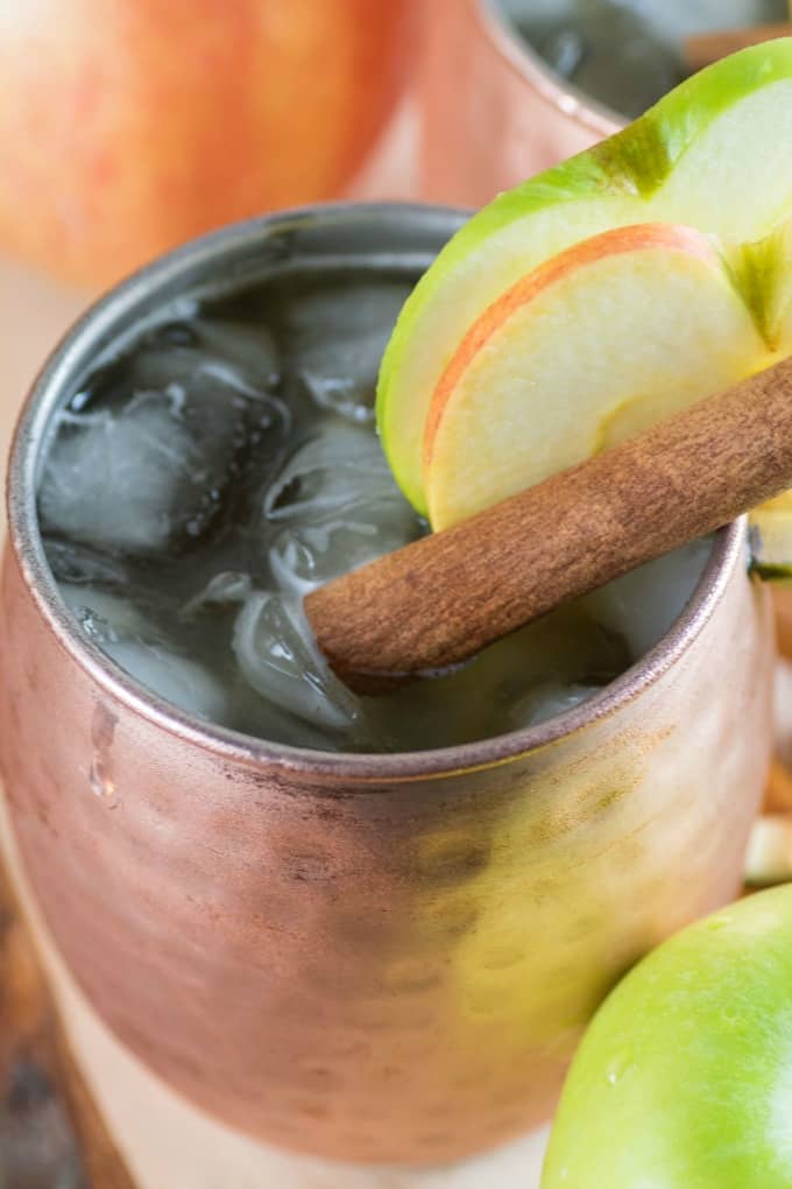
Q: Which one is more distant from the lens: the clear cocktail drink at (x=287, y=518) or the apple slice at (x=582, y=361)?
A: The clear cocktail drink.
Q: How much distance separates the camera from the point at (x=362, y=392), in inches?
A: About 11.8 inches.
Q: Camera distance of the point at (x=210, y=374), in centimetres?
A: About 30.0 centimetres.
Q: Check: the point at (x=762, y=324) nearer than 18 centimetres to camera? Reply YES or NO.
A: NO.
